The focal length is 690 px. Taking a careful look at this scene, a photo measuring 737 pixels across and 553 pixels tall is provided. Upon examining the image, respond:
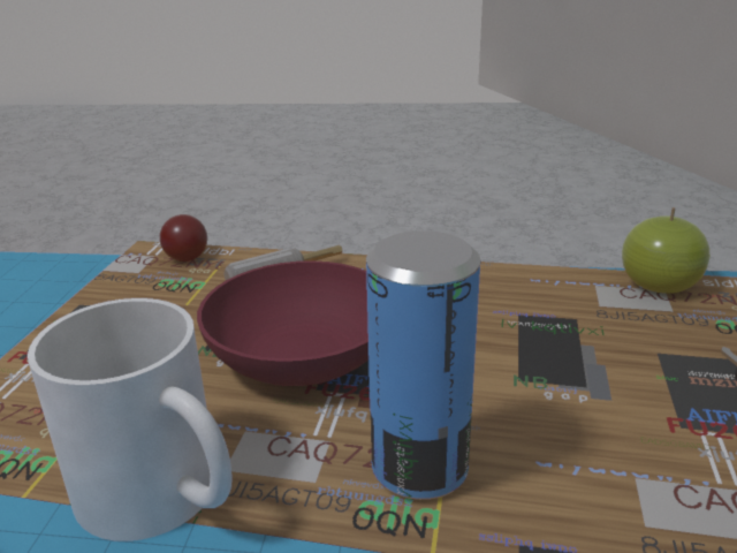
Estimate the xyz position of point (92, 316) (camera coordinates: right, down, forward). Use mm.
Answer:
(-145, 21, 359)

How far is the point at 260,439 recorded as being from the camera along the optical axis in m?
0.407

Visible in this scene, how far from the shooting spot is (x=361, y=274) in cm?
50.8

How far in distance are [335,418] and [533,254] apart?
7.628 feet

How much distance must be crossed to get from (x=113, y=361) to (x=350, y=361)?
0.451ft

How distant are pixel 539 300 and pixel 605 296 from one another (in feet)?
0.171

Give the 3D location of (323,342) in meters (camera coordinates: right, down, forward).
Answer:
(-0.033, 0.047, 0.492)

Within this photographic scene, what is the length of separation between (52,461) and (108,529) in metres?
0.079

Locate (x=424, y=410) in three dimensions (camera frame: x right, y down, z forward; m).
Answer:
(0.027, 0.064, 0.331)

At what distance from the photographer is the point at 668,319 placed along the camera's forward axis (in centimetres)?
51.8

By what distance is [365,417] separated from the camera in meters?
0.423

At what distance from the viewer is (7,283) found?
59.5 centimetres

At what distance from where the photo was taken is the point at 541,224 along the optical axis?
2.902 m

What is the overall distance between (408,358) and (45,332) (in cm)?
17.9

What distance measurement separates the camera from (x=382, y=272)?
0.308 metres

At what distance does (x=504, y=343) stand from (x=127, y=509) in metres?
0.276

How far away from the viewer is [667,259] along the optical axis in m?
0.521

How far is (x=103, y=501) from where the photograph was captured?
1.080 feet
